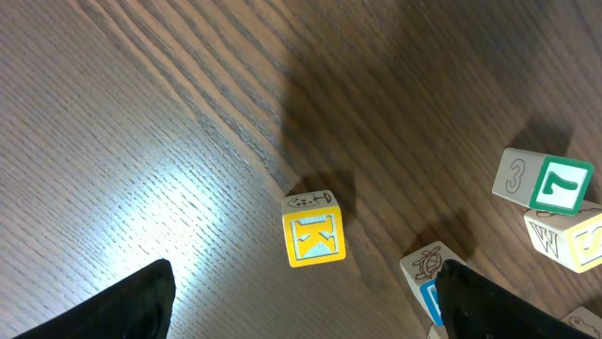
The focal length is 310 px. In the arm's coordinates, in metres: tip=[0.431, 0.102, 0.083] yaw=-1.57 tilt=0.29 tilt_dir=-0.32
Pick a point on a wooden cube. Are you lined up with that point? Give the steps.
Wooden cube: pixel (312, 220)
Spot straight below the gripper: (289, 216)
Offset right in the picture ~ 0.011 m
Offset up in the picture ~ -0.003 m
Picture right, in the arm's axes = (cos(yaw), sin(yaw)) = (cos(-1.57), sin(-1.57)) = (0.001, -1.000)
Picture up, in the arm's axes = (-sin(yaw), cos(yaw)) = (1.000, 0.001)
Move = offset right * picture right + offset up * picture up = 0.011 * (0.001, -1.000) + (-0.003) * (1.000, 0.001) = (-0.003, -0.011) m
Target = tip + move = (0.431, 0.102) + (-0.003, -0.011) = (0.428, 0.091) m
Distance to move = sqrt((-0.003)**2 + (-0.011)**2) = 0.011 m
Lined up (within 0.02 m)? 0.011 < 0.02, so yes
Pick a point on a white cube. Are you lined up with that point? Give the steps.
White cube: pixel (420, 264)
Spot straight below the gripper: (289, 216)
Offset right in the picture ~ 0.080 m
Offset up in the picture ~ -0.037 m
Picture right, in the arm's axes = (cos(yaw), sin(yaw)) = (cos(-1.57), sin(-1.57)) = (0.001, -1.000)
Picture up, in the arm's axes = (-sin(yaw), cos(yaw)) = (1.000, 0.001)
Move = offset right * picture right + offset up * picture up = 0.080 * (0.001, -1.000) + (-0.037) * (1.000, 0.001) = (-0.037, -0.080) m
Target = tip + move = (0.431, 0.102) + (-0.037, -0.080) = (0.394, 0.022) m
Distance to move = sqrt((-0.037)**2 + (-0.080)**2) = 0.088 m
Lined up (within 0.02 m)? 0.088 >= 0.02, so no
